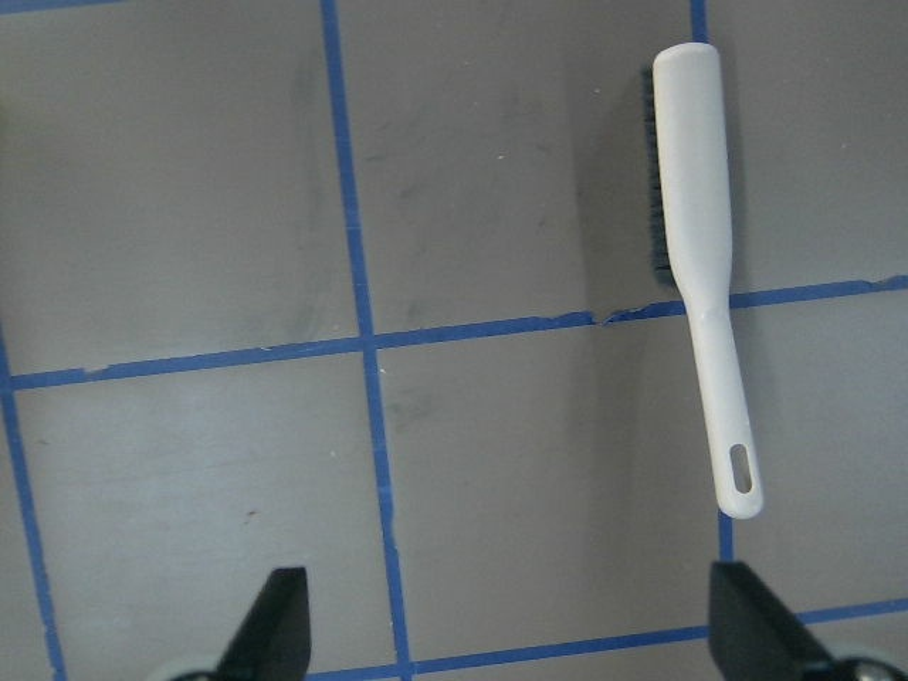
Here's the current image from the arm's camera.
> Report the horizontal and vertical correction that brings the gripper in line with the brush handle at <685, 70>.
Right: 4.6 in, up: 7.5 in
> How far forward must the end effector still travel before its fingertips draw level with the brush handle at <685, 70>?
About 9.3 in
